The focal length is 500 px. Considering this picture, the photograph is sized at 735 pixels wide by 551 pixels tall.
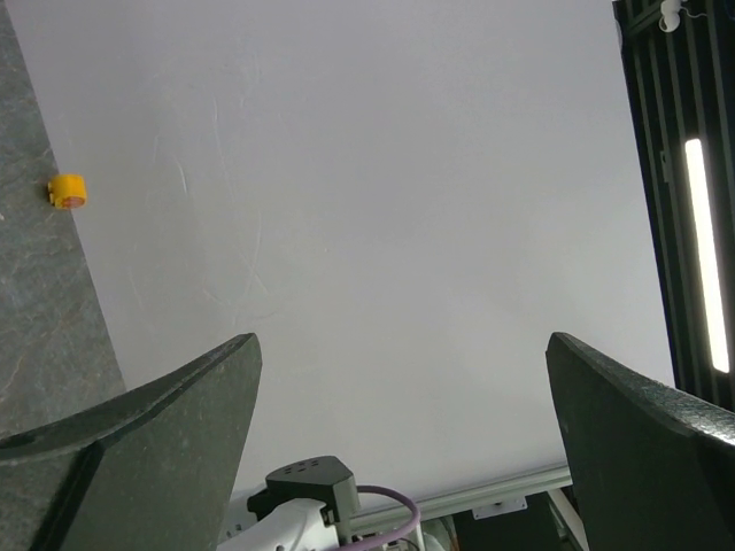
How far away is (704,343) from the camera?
2.66 meters

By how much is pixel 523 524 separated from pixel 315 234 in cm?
75.0

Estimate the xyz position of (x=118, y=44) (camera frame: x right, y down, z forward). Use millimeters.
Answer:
(-392, -367, 815)

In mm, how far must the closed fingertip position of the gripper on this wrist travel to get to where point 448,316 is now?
727

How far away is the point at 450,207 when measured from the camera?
84.1 cm

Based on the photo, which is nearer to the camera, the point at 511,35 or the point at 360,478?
the point at 511,35

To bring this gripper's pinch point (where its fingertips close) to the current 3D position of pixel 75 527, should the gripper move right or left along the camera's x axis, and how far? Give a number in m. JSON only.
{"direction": "left", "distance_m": 0.049}

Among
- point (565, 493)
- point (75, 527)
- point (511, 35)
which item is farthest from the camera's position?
point (565, 493)

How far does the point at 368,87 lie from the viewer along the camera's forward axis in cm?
82.1

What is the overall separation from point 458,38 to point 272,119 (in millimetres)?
336

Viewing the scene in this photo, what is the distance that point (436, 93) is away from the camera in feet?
2.69

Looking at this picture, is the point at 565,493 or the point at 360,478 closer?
the point at 360,478

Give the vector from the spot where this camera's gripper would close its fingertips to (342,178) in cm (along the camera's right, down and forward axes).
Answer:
(-5.0, -18.1, 68.8)

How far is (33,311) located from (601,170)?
884 mm

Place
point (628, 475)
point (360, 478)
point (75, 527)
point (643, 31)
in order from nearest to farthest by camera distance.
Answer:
point (75, 527), point (628, 475), point (360, 478), point (643, 31)

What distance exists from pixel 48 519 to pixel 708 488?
3.39 inches

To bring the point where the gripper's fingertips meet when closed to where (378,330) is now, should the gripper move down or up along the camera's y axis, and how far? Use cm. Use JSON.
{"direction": "down", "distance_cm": 7.6}

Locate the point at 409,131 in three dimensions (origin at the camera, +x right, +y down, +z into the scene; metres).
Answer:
(0.071, -0.241, 0.828)

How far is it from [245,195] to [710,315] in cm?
268.7

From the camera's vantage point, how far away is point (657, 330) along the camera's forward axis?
865 millimetres

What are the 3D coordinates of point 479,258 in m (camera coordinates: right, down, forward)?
(0.195, -0.029, 0.851)

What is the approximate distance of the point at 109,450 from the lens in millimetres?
75

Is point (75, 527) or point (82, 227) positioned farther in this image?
point (82, 227)

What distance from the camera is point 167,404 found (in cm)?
9.3

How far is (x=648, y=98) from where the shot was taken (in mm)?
2717

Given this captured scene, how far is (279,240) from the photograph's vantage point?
84.8 centimetres

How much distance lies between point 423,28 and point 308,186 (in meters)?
0.32
